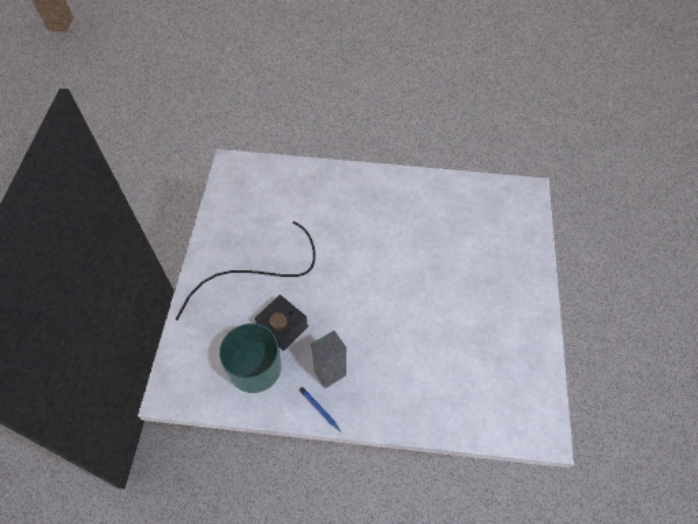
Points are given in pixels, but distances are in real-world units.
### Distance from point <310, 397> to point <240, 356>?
148 mm

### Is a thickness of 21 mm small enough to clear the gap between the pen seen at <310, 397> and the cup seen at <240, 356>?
yep

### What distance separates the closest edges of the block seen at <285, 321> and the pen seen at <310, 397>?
78 mm

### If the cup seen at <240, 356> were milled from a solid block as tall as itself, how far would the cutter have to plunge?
72 mm

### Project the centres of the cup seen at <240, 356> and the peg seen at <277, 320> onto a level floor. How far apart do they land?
77 mm

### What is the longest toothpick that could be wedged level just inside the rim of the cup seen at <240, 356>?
94 mm

